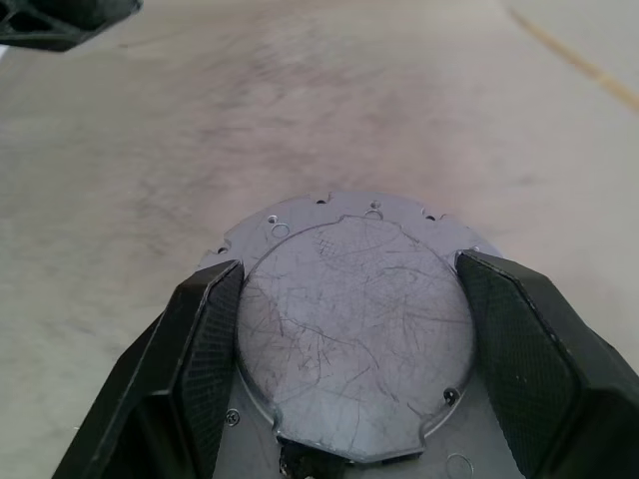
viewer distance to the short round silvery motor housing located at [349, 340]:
3 inches.
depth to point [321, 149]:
8 inches.
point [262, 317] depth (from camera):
4 inches.
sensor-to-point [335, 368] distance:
3 inches.
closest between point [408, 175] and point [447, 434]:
Point [447, 434].
